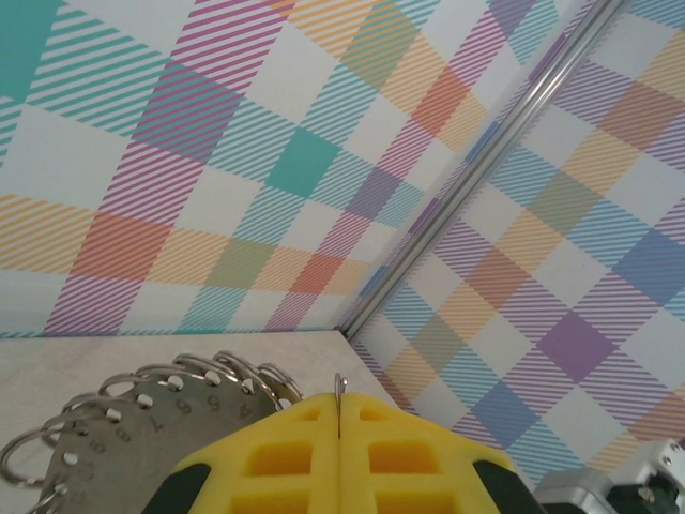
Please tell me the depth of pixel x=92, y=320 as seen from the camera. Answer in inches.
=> 21 inches
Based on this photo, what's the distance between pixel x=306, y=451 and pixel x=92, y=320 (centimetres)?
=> 55 centimetres
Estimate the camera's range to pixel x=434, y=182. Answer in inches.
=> 31 inches
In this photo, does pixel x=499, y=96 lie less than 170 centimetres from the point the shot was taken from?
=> Yes
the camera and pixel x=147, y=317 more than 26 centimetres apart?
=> Yes
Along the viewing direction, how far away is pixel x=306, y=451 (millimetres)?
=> 70 millimetres
